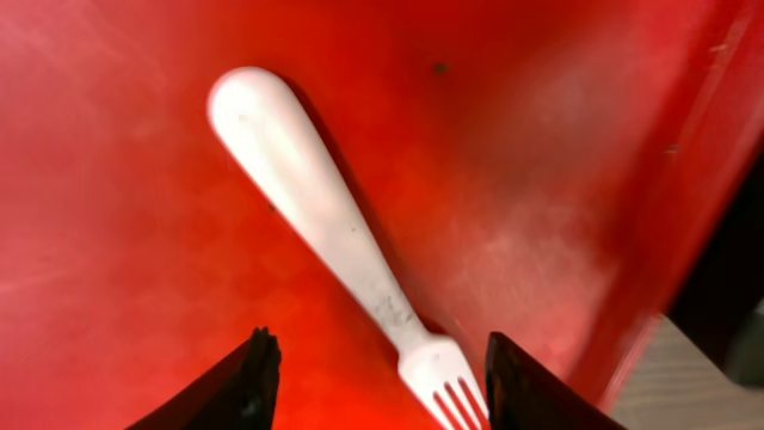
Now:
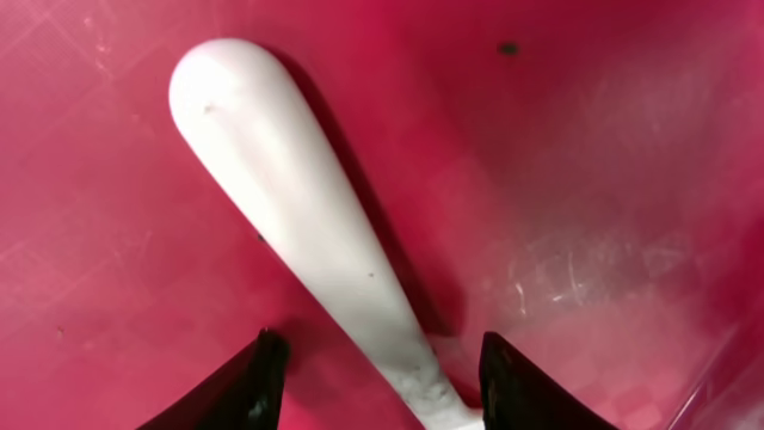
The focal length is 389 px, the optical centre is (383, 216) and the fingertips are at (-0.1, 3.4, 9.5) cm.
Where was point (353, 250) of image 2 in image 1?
[342, 212]
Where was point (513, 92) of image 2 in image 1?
[444, 98]
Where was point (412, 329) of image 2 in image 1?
[383, 268]
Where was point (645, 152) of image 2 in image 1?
[538, 137]
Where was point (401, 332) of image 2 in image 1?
[375, 270]
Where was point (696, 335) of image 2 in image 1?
[592, 271]
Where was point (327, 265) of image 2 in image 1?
[323, 224]
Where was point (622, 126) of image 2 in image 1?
[519, 119]
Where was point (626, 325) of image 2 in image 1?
[540, 265]
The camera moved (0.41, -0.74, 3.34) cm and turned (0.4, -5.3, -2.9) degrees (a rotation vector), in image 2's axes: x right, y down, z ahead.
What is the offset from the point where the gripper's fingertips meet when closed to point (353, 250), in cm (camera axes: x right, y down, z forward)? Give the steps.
Match in image 1: (342, 212)
Lens distortion: small
With the camera's turn undone = (342, 212) rotated by (-0.4, 5.3, 2.9) degrees = (378, 214)
Parallax in y = 214 − 250 = -36 px
Pixels from centre = 214 − 216 = -2 px
Depth = (focal length × move down − pixels from centre × move ahead) / parallax = (389 × (-0.74) − (-2) × 3.34) / (-36) = (-287.86 − (-6.68)) / (-36) = -281.18 / (-36) = 7.8 cm
Right of the camera = (x − centre x) × depth / focal length = (353 − 383) × 7.8 / 389 = -0.6 cm
Down from the camera = (y − centre y) × depth / focal length = (250 − 216) × 7.8 / 389 = 0.7 cm
From the fingertips = (right, down, depth) − fingertips = (-0.6, 0.7, 7.8) − (-0.1, 3.4, 9.5) = (-0.5, -2.7, -1.7) cm
Is that point where the fingertips would close? no
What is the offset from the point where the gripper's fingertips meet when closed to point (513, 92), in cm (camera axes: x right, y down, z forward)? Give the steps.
Match in image 1: (444, 98)
Lens distortion: small
With the camera's turn undone = (444, 98) rotated by (-0.4, 5.3, 2.9) degrees = (487, 103)
Parallax in x = 487 − 513 = -26 px
Pixels from centre = 487 − 383 = 104 px
Depth = (focal length × move right − pixels from centre × move ahead) / parallax = (389 × 0.41 − 104 × 3.34) / (-26) = (159.49 − 347.36) / (-26) = -187.87 / (-26) = 7.2 cm
Right of the camera = (x − centre x) × depth / focal length = (513 − 383) × 7.2 / 389 = 2.4 cm
Down from the camera = (y − centre y) × depth / focal length = (92 − 216) × 7.2 / 389 = -2.3 cm
From the fingertips = (right, down, depth) − fingertips = (2.4, -2.3, 7.2) − (-0.1, 3.4, 9.5) = (2.5, -5.7, -2.3) cm
Is that point where the fingertips would close? no
